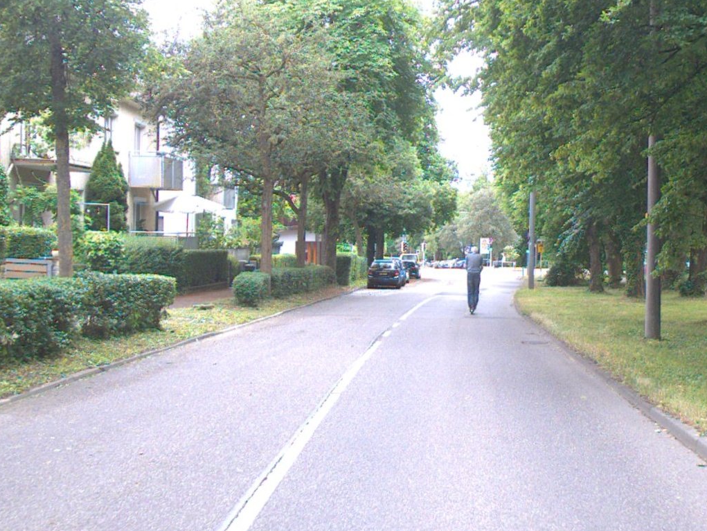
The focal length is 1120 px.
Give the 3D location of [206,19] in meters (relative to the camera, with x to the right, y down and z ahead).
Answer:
(-4.47, -7.15, 34.67)

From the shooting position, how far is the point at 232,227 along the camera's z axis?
184ft

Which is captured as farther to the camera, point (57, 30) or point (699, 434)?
point (57, 30)

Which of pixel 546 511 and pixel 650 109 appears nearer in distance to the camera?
pixel 546 511

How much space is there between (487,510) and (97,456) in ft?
10.9

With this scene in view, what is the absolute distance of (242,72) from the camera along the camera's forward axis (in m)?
35.1

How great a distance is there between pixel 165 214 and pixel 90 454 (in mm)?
47200

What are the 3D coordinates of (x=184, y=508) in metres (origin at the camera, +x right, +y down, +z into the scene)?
(-1.02, 1.41, 6.95)

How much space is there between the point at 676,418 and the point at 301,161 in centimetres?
2766

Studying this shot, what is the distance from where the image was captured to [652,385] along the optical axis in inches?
472

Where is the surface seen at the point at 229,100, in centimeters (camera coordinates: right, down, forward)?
(-358, -455, 3293)

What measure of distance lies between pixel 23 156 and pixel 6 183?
4.91ft

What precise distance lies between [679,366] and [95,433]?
770cm

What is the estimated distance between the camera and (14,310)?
13.5 metres

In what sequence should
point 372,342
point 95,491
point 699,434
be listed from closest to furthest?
point 95,491
point 699,434
point 372,342

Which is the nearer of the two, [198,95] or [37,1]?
[37,1]

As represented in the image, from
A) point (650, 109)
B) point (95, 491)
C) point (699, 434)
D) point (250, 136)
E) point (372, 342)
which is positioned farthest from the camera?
point (250, 136)

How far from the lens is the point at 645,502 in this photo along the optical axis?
7.07 metres

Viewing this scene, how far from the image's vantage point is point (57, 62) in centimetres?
1661

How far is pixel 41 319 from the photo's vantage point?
14.6 metres

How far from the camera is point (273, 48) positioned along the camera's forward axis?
1332 inches

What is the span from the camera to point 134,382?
1392cm

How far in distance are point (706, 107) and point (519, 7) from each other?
7.00 metres
